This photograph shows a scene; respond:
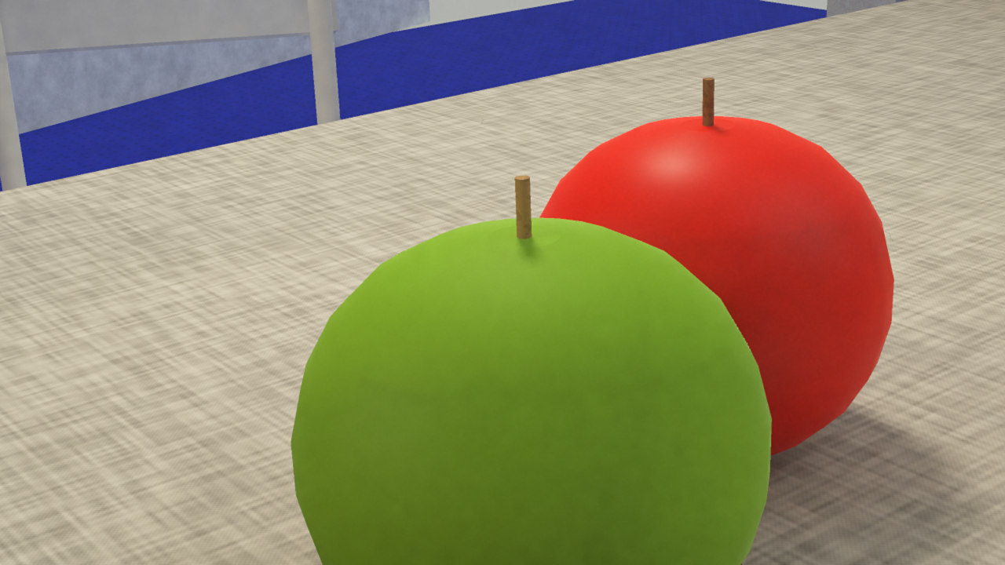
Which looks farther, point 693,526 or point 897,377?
point 897,377

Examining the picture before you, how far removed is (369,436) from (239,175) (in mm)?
363

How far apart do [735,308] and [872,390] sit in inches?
3.58

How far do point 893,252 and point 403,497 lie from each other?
0.281 metres

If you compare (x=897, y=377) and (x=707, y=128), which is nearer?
(x=707, y=128)

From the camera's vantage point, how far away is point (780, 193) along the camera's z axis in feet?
0.979

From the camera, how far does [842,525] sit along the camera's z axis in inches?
12.03

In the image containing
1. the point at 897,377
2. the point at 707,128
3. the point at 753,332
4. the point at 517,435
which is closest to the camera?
the point at 517,435

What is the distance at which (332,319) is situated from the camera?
24.9cm

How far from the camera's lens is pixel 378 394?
0.226m

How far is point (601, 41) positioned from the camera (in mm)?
5172

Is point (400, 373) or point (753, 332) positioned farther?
point (753, 332)

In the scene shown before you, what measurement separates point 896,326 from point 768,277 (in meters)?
0.127

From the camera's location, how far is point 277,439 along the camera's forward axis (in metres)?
0.353

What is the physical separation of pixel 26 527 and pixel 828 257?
0.590 feet

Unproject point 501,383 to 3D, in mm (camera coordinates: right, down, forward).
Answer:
(0, 15, 218)

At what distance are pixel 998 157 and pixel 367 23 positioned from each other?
16.235ft

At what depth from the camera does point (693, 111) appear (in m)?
0.641

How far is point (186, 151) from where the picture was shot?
397.5 cm

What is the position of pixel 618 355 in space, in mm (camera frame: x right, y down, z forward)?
(18, 11, 222)

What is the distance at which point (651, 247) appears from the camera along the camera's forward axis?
253 millimetres

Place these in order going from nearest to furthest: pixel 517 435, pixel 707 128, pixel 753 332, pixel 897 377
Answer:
pixel 517 435 < pixel 753 332 < pixel 707 128 < pixel 897 377

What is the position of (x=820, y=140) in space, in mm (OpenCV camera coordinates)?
(128, -57, 590)
